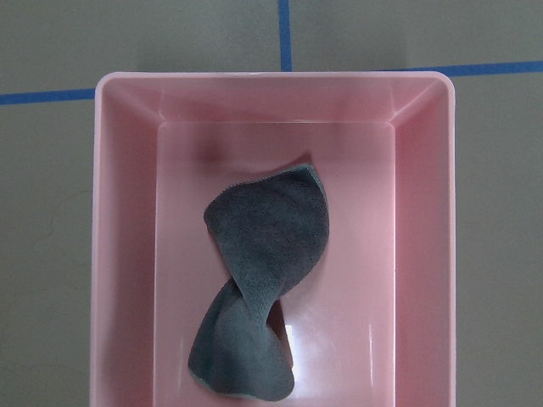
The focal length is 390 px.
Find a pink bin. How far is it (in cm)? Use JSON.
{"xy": [127, 254], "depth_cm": 31.5}
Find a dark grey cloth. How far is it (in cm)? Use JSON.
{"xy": [263, 246], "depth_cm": 30.3}
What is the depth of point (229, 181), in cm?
36.7
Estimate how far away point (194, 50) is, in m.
0.374
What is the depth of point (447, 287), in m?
0.268
